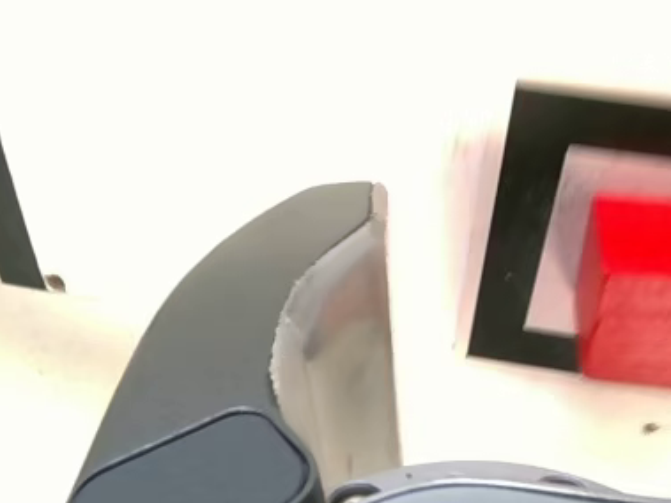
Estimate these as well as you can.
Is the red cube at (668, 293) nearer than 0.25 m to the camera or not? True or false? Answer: true
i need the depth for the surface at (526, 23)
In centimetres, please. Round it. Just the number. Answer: 18
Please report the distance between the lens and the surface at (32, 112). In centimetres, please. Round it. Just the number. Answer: 24
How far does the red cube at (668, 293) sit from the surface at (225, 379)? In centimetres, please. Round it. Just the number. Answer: 14
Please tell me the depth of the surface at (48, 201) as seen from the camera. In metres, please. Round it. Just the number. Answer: 0.26
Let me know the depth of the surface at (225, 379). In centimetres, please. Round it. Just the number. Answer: 8
